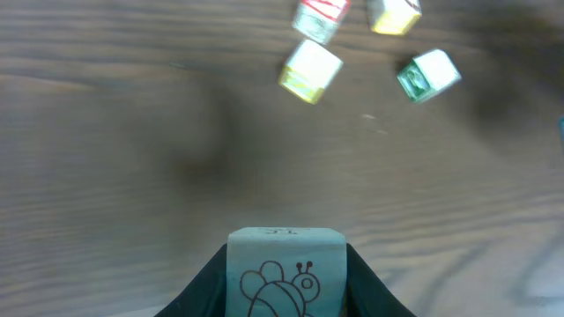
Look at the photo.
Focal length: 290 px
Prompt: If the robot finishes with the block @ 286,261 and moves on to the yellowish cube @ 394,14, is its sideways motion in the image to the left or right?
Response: right

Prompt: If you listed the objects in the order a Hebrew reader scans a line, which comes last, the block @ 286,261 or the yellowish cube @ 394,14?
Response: the block

